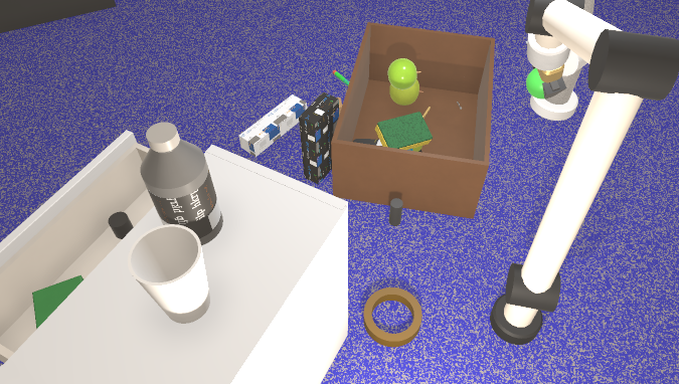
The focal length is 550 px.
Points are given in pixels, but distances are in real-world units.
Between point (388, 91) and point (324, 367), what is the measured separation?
28.81 inches

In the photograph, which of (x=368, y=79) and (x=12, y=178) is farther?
(x=368, y=79)

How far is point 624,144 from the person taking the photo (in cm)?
127.7

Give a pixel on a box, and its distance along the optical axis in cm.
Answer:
(318, 136), 110.2 cm

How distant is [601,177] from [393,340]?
45.8 centimetres

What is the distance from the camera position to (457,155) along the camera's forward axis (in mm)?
1257

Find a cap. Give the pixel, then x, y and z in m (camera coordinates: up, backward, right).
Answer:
(120, 224), at (-0.045, -0.795, -0.307)

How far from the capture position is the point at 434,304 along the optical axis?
1.031 m

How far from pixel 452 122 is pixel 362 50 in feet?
0.923

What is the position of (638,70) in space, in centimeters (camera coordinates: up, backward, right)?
(12.6, -55.8, 31.1)

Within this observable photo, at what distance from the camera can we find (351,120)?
122.1cm

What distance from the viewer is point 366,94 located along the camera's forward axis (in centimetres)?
138.6

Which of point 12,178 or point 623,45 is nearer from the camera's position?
point 623,45

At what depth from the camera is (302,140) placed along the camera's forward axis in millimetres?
1126

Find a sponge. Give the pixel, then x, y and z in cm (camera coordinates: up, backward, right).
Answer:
[403, 132], at (12.3, -112.5, 13.2)

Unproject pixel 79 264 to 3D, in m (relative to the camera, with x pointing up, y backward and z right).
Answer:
(-0.101, -0.791, -0.360)

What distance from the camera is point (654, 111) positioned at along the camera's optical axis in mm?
1345

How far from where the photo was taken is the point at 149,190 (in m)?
0.595

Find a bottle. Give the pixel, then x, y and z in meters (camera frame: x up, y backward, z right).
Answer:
(180, 183), at (0.009, -0.579, -0.163)

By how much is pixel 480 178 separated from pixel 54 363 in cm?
75.3
